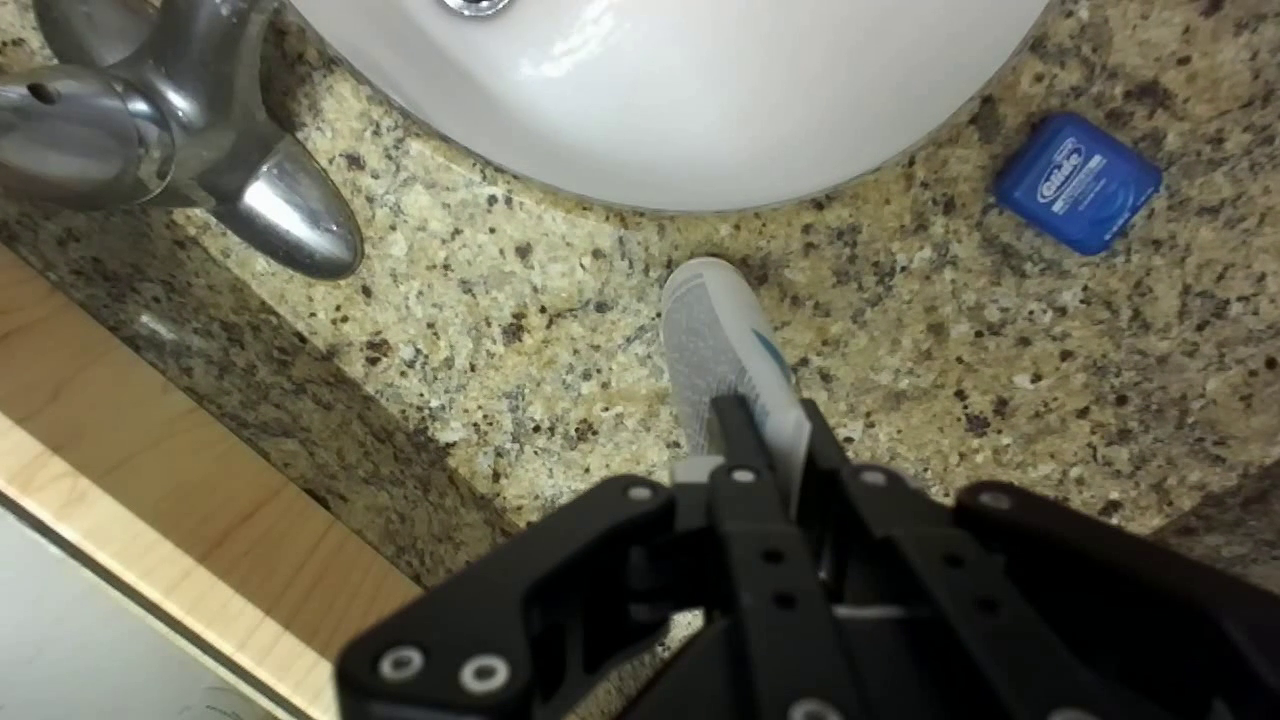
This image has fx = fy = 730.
**Question:** From this photo, how wide is the blue floss box? Round it. Tell me briefly.
**Answer:** The blue floss box is approximately 5 centimeters in width.

**Question:** Depth reading at the blue floss box? Round it. Answer in a sentence.
**Answer:** The image puts the blue floss box at a depth of 28 centimeters.

**Question:** Please report the distance between the lens and the faucet. Round it. Answer in a sentence.
**Answer:** Relative to the camera, the faucet sits at a depth of 25 centimeters.

